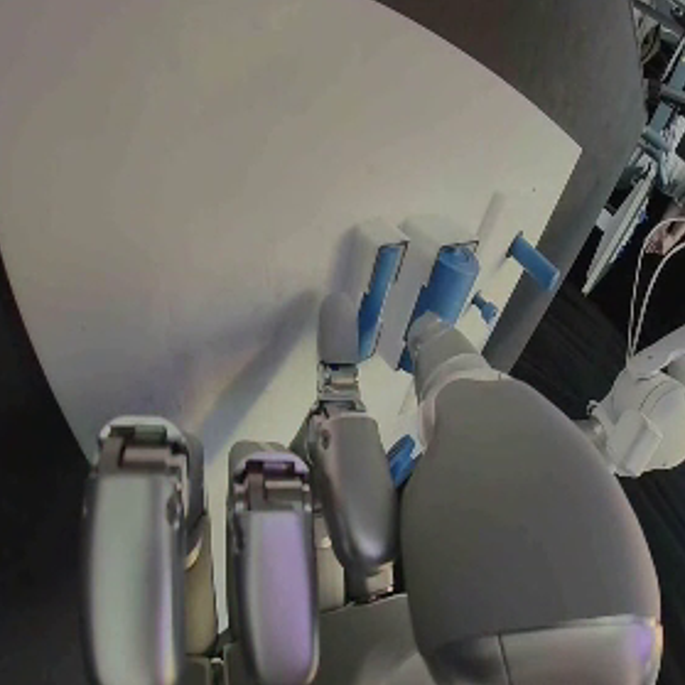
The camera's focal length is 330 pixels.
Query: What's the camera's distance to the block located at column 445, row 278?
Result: The depth is 14.8 centimeters.
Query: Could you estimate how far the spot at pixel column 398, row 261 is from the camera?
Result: The spot at pixel column 398, row 261 sits about 13.9 centimeters away.
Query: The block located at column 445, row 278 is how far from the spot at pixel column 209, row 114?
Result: I get 11.1 centimeters.
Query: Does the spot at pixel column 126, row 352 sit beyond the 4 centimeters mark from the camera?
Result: yes
